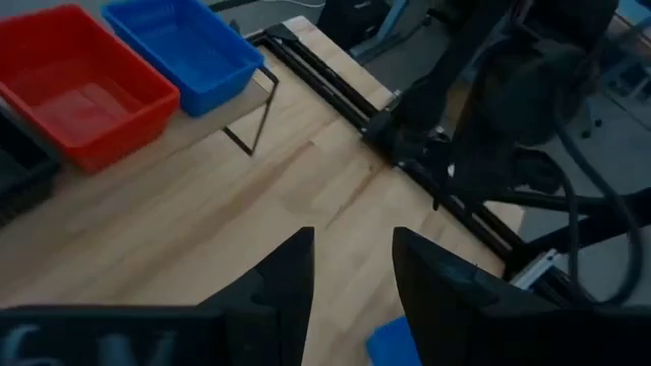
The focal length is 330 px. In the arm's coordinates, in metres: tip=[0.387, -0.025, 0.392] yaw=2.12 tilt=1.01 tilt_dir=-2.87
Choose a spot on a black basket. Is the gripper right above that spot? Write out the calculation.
Black basket: at (31, 166)
Spot straight below the gripper: below the picture
Offset right in the picture ≈ -0.199 m
Offset up in the picture ≈ 0.129 m
Picture right, in the arm's axes = (cos(yaw), sin(yaw)) = (cos(2.12), sin(2.12)) = (-0.522, 0.853)
Picture up, in the arm's axes = (-sin(yaw), cos(yaw)) = (-0.853, -0.522)
Move = offset right × picture right + offset up × picture up = -0.199 × (-0.522, 0.853) + 0.129 × (-0.853, -0.522) = (-0.006, -0.237) m
New position = tip + move = (0.387, -0.025) + (-0.006, -0.237) = (0.381, -0.262) m
Length of the move = √((-0.006)² + (-0.237)²) = 0.237 m
Lined up (within 0.02 m)? 0.237 ≥ 0.02, so no
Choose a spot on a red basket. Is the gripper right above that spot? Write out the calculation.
Red basket: at (79, 84)
Spot straight below the gripper: below the picture
Offset right in the picture ≈ -0.207 m
Offset up in the picture ≈ 0.244 m
Picture right, in the arm's axes = (cos(yaw), sin(yaw)) = (cos(2.12), sin(2.12)) = (-0.522, 0.853)
Picture up, in the arm's axes = (-sin(yaw), cos(yaw)) = (-0.853, -0.522)
Move = offset right × picture right + offset up × picture up = -0.207 × (-0.522, 0.853) + 0.244 × (-0.853, -0.522) = (-0.100, -0.304) m
New position = tip + move = (0.387, -0.025) + (-0.100, -0.304) = (0.287, -0.329) m
Length of the move = √((-0.100)² + (-0.304)²) = 0.320 m
Lined up (within 0.02 m)? 0.320 ≥ 0.02, so no
